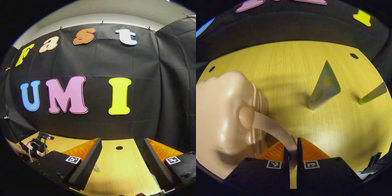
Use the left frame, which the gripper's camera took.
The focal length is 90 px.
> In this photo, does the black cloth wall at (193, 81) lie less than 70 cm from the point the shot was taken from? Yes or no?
Yes.
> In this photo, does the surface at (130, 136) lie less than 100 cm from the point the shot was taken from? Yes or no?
Yes.
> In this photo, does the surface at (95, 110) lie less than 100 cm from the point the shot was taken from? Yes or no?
Yes.
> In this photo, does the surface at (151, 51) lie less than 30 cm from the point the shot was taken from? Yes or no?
No.
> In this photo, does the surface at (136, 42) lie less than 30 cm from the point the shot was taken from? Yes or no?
No.
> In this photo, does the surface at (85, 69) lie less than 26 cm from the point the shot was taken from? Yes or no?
No.
